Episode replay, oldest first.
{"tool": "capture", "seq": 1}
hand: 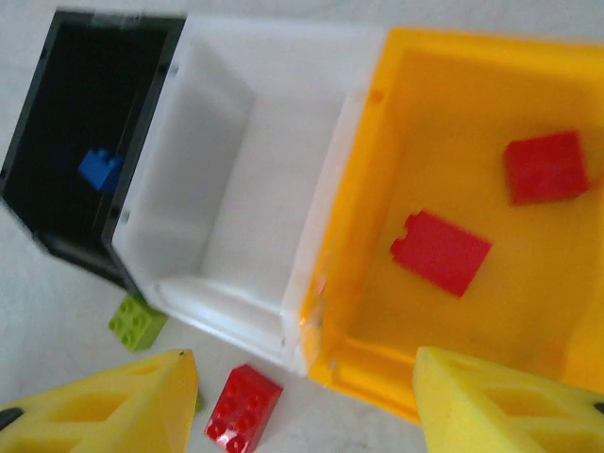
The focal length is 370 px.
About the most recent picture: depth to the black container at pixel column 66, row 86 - 10.4 inches
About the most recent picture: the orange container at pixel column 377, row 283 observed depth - 9.0 inches
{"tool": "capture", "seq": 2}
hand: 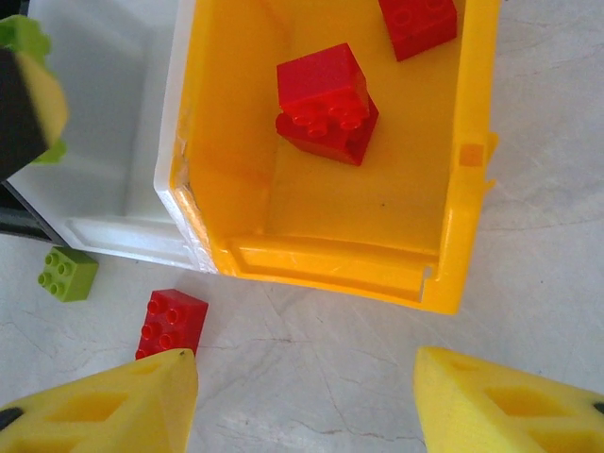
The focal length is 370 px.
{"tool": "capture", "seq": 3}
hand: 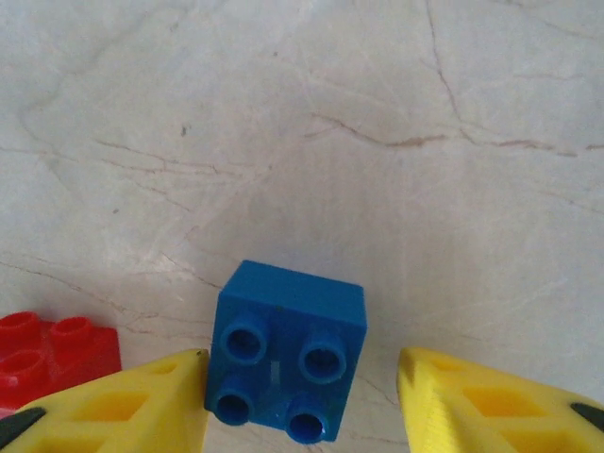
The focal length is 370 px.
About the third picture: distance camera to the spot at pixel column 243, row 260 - 3.7 inches
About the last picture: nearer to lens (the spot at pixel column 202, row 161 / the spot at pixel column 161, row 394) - the spot at pixel column 161, row 394
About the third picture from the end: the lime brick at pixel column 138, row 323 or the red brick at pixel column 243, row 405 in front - the red brick
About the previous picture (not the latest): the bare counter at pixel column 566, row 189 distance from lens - 6.7 inches
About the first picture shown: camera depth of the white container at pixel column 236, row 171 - 10.7 inches
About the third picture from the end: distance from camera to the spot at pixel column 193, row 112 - 8.6 inches
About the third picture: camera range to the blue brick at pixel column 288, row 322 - 2.9 inches
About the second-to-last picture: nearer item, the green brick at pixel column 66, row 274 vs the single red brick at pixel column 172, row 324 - the single red brick
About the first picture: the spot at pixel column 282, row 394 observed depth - 9.6 inches
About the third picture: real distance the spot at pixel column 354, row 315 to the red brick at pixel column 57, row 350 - 3.0 inches
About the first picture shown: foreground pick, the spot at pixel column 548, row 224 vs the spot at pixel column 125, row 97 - the spot at pixel column 548, row 224
